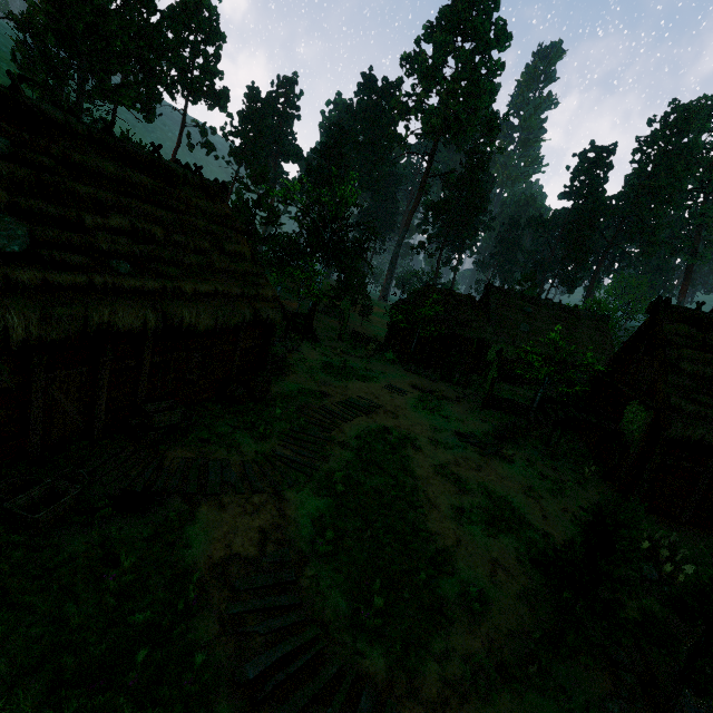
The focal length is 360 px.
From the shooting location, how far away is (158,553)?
6566mm

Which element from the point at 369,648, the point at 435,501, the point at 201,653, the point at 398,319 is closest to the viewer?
the point at 201,653

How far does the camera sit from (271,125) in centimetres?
6150

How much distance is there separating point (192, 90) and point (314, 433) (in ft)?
168

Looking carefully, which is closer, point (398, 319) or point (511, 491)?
point (511, 491)

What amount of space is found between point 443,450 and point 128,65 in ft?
174

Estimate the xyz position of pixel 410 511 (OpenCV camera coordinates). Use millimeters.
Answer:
(1540, 4431, 10164)

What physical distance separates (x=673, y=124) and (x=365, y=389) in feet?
243

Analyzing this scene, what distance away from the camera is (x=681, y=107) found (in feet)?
184

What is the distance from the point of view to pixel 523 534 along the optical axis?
427 inches

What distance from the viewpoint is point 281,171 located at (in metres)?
68.5

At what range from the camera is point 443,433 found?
52.3ft

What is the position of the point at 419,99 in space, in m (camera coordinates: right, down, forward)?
(10.28, -41.96, 58.25)

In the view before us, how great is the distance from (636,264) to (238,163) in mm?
77930

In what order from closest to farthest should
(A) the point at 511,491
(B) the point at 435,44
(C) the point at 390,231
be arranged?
(A) the point at 511,491 → (B) the point at 435,44 → (C) the point at 390,231

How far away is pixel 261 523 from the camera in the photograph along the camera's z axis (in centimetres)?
804

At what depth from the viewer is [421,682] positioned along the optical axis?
6.14 metres

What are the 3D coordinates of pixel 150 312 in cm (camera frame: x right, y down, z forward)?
(-527, -113, 915)

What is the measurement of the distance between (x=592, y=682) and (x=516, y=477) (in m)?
7.16

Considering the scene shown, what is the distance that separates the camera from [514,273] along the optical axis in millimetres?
72062

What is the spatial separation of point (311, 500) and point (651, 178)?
77.3 metres

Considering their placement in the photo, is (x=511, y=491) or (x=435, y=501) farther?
(x=511, y=491)

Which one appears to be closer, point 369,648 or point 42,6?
point 369,648
